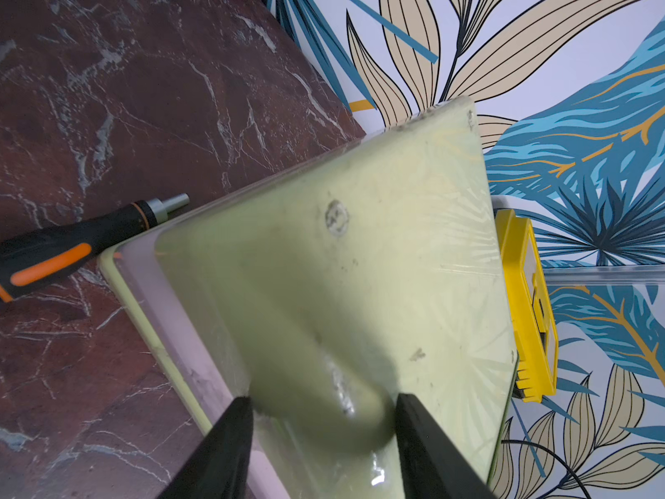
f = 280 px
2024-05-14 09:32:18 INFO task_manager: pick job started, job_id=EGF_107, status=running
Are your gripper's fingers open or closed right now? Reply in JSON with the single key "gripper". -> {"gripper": "open"}
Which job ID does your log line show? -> EGF_107
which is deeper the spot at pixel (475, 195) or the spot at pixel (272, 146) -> For the spot at pixel (475, 195) versus the spot at pixel (272, 146), the deeper object is the spot at pixel (272, 146).
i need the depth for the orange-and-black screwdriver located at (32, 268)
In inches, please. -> The camera's distance to the orange-and-black screwdriver located at (32, 268) comes out to 6.6 in.
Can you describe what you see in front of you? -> A pale yellow, plastic-wrapped pack with a pinkish layer along one side lies on a dark reddish-brown marbled surface. A tool with a black and orange handle is to its left, and a bright yellow plastic object is to its right. Behind them is a white surface with a leafy pattern in blue, beige and orange.
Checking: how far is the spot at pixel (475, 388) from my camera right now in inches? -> The z-distance from the camera to the spot at pixel (475, 388) is 6.2 in.
